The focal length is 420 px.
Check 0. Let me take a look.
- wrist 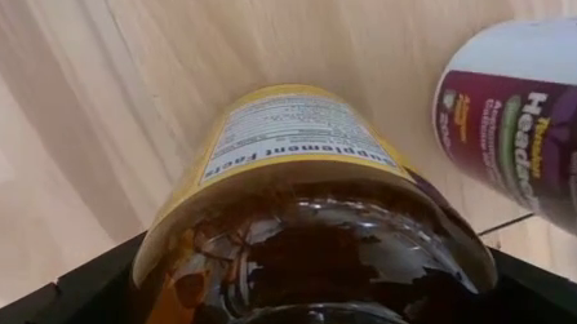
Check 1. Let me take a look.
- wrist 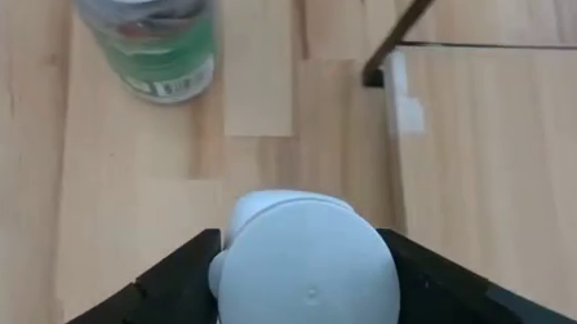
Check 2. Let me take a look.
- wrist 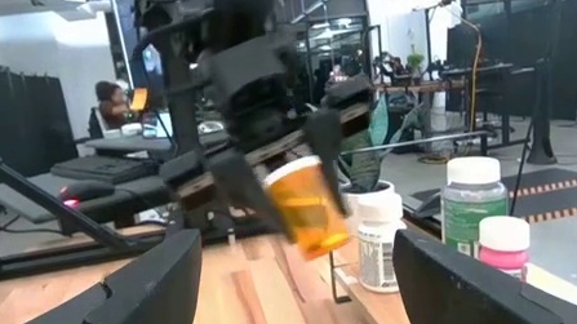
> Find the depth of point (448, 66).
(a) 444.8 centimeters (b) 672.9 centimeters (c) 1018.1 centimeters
a
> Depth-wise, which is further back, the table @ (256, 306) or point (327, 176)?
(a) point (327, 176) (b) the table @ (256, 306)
b
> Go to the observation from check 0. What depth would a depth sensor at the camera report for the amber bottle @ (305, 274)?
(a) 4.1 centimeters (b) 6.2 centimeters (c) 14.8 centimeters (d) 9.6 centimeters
b
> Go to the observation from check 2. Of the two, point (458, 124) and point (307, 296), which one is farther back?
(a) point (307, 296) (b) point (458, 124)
b
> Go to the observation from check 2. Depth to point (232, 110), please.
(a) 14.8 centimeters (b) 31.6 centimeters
b
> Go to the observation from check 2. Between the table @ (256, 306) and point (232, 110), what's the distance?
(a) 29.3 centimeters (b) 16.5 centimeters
a
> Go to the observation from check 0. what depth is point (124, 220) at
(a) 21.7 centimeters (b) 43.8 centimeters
a
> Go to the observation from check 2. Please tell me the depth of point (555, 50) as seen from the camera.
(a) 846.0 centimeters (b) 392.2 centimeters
b
